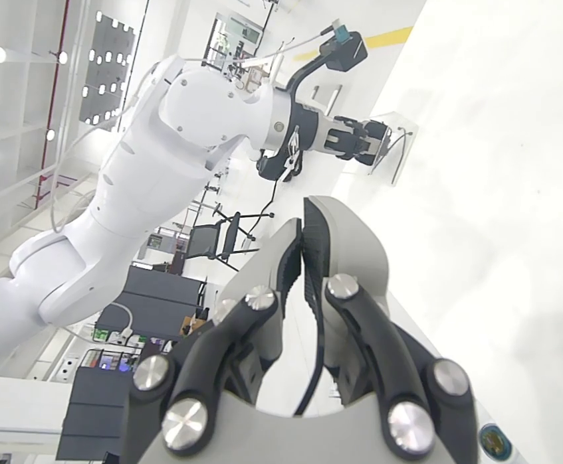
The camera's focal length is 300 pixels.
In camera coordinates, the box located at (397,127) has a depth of 42 centimeters.
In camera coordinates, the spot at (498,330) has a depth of 23 centimeters.
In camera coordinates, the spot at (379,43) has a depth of 209 centimeters.
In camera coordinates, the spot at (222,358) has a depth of 8 centimeters.
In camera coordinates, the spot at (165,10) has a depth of 615 centimeters.
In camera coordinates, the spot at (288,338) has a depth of 213 centimeters.
